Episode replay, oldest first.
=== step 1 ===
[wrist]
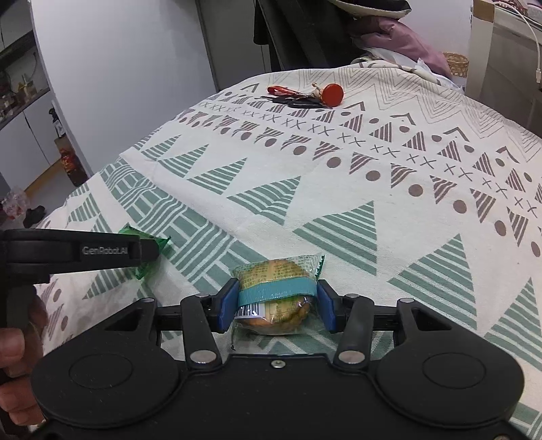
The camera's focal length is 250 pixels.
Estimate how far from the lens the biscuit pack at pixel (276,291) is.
The camera is 12.5 cm from the biscuit pack at pixel (276,291).

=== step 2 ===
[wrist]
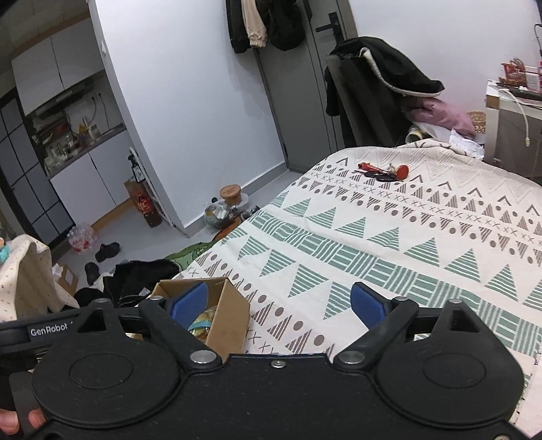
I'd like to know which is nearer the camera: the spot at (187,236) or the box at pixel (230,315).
I'd say the box at pixel (230,315).

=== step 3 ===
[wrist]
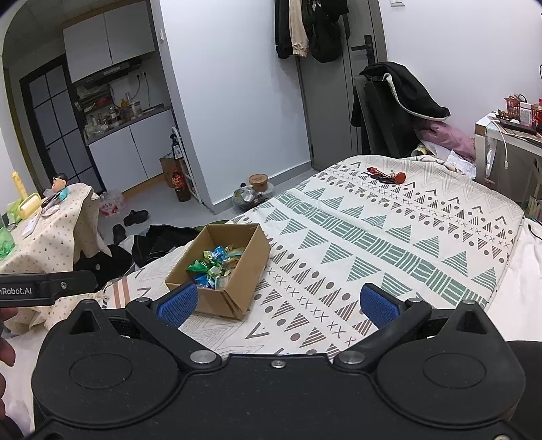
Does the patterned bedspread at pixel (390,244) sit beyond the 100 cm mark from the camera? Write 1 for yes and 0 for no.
0

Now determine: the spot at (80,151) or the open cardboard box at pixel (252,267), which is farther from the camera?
My answer is the spot at (80,151).

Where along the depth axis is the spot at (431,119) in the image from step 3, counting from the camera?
Estimated at 84.2 cm.

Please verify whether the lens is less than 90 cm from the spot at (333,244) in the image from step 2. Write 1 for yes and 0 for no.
1

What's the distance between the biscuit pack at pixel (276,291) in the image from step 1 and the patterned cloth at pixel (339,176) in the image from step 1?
16.1 cm or so.

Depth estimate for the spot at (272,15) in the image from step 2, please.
I'd say 103.8 cm.

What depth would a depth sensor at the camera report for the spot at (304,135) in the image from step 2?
It's about 165.3 cm away.

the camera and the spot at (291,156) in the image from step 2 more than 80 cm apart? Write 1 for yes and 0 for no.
1

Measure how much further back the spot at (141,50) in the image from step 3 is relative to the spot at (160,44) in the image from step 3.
Looks like 72.8 cm.

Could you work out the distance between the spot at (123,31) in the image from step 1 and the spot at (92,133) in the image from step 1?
Around 56.9 cm, point to point.

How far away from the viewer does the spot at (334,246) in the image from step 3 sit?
Depth: 60.5 cm.

